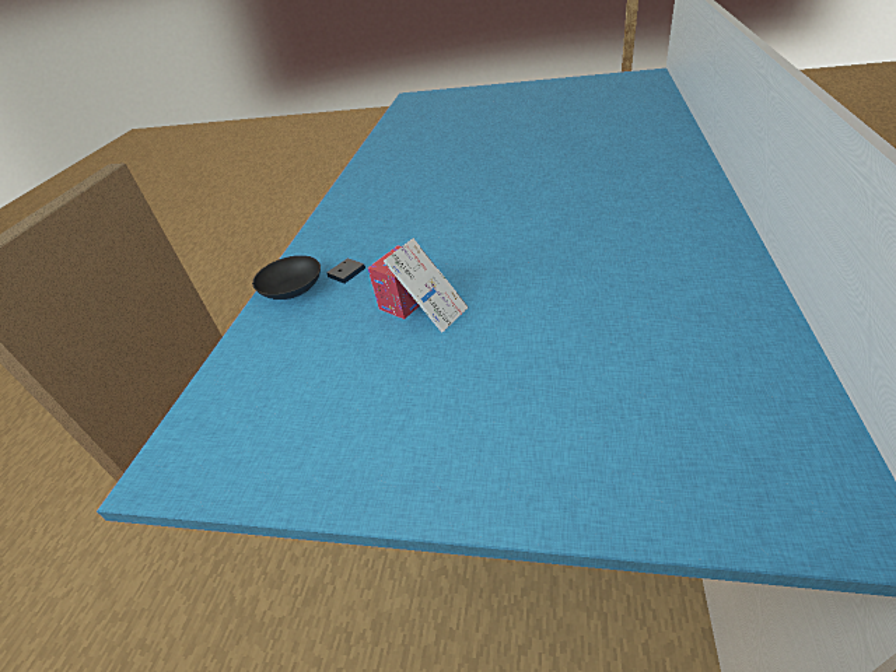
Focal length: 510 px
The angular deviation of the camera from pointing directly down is 49 degrees.
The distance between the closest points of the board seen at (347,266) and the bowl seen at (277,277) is 1.7 centimeters.
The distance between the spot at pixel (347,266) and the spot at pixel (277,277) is 16.3 centimeters.
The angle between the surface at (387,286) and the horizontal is 90 degrees.
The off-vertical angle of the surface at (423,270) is 42 degrees.
